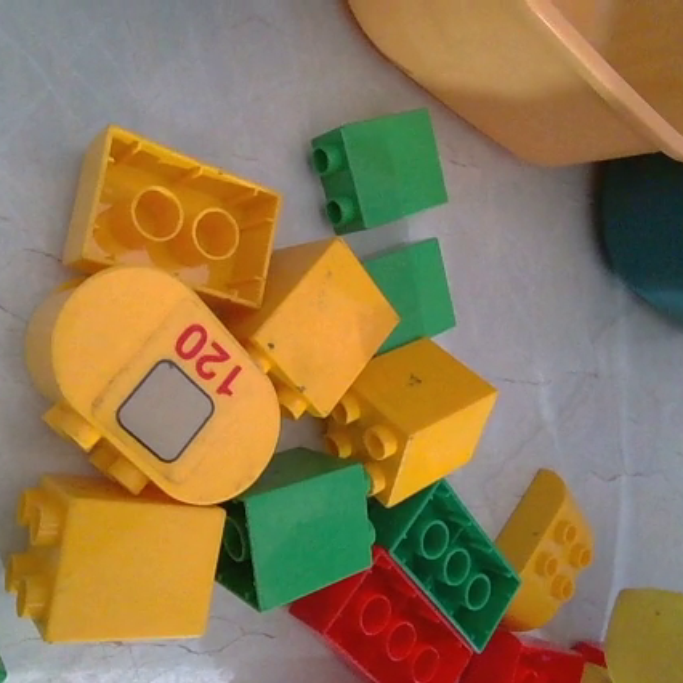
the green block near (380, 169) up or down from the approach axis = up
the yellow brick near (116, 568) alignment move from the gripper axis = 0.040 m to the left, 0.026 m down
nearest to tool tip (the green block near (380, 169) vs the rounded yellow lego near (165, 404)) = the rounded yellow lego
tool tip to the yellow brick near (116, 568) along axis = 0.040 m
